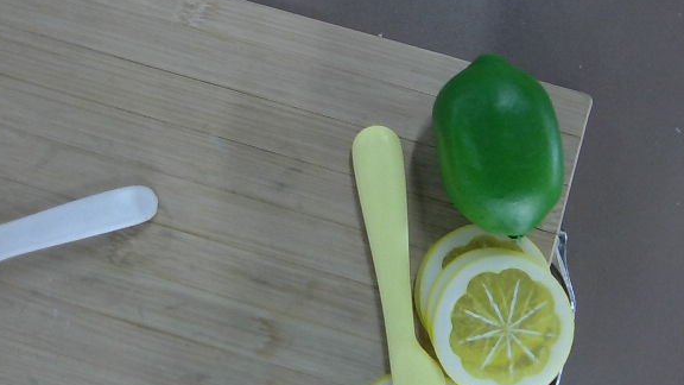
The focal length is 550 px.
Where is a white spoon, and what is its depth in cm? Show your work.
Pixel: (105, 212)
Endpoints: (66, 203), (76, 239)
Size in pixels = √((76 - 66)² + (239 - 203)²) = 37 px
Real size ≈ 1.6 cm
Depth = focal length × real size / size in pixels = 550 × 1.6 / 37 = 23.8 cm
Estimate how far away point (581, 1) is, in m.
0.270
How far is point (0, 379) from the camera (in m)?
0.246
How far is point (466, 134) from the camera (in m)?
0.204
